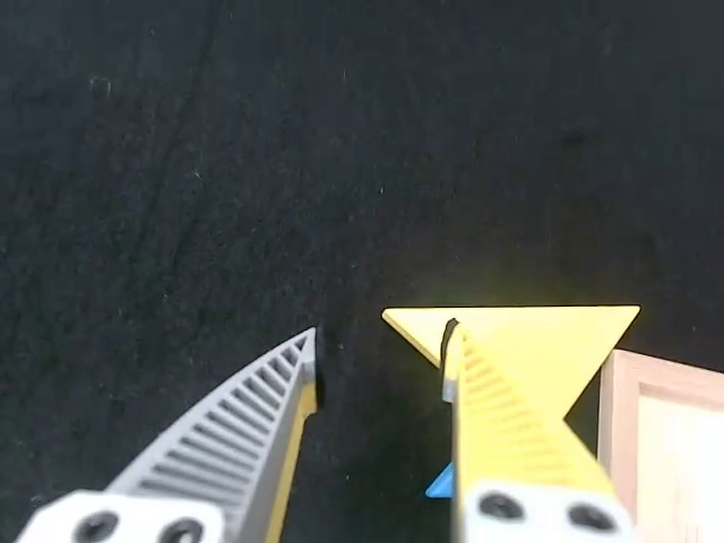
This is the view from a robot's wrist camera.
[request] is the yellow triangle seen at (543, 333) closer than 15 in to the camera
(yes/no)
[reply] yes
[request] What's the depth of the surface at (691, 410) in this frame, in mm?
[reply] 177 mm
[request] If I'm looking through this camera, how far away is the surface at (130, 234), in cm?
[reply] 17.5 cm
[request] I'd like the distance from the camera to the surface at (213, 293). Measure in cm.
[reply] 17.2 cm
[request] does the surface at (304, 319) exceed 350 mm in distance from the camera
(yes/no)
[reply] no
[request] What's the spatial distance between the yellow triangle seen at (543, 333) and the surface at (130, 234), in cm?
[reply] 14.0 cm
